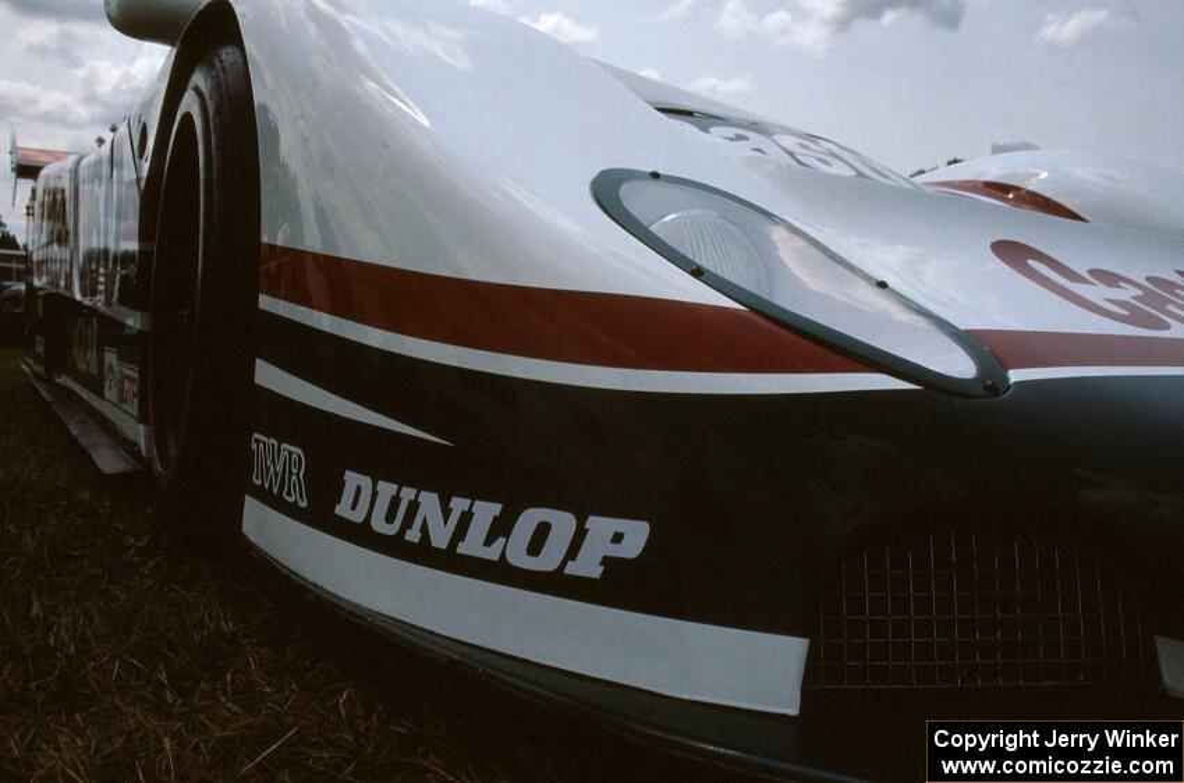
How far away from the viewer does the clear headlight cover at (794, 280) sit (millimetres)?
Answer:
approximately 1517 mm
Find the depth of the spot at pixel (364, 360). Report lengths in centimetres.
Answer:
approximately 157 cm
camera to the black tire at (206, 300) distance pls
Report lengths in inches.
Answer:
approximately 75 in
